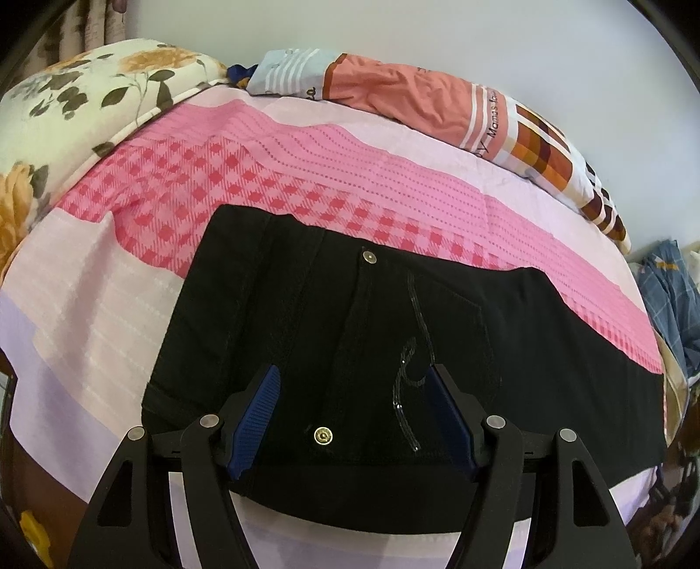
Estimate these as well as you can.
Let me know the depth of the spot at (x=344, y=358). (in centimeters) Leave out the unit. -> 14.7
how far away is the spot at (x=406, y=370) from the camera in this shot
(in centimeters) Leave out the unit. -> 15.6
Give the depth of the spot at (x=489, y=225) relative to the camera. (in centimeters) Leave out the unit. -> 30.2
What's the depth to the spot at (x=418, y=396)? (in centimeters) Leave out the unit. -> 15.3
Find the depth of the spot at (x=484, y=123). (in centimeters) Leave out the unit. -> 37.1
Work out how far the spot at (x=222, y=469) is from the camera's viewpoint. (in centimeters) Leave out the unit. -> 5.7
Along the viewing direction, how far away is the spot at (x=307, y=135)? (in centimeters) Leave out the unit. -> 29.6
